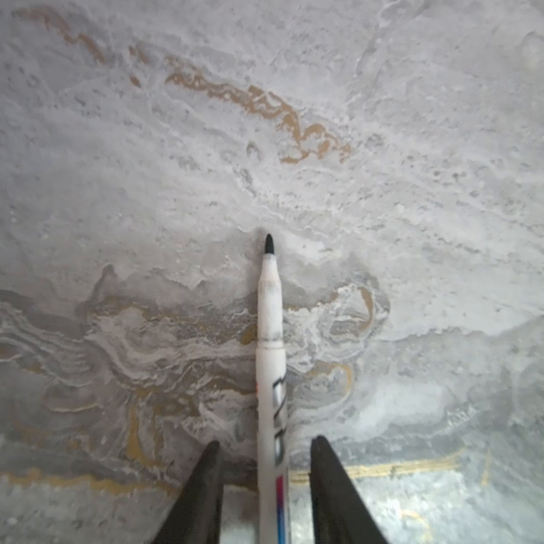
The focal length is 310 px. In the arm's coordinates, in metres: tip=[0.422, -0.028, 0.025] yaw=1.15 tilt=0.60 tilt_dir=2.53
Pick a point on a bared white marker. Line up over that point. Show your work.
Bared white marker: at (270, 376)
Spot straight below the gripper: (267, 450)
Gap right in the picture ≈ 0.000 m
Gap up in the picture ≈ 0.022 m
Picture right, in the arm's axes = (cos(yaw), sin(yaw)) = (cos(1.15), sin(1.15)) = (0.408, 0.913)
Picture up, in the arm's axes = (-sin(yaw), cos(yaw)) = (-0.913, 0.408)
Move = gap right · picture right + gap up · picture up = 0.000 · (0.408, 0.913) + 0.022 · (-0.913, 0.408) = (-0.020, 0.009) m
Goal = tip + move = (0.422, -0.028) + (-0.020, 0.009) = (0.402, -0.019) m
Distance to move = √((-0.020)² + 0.009²) = 0.022 m
Lined up already (within 0.02 m)? 0.022 ≥ 0.02, so no
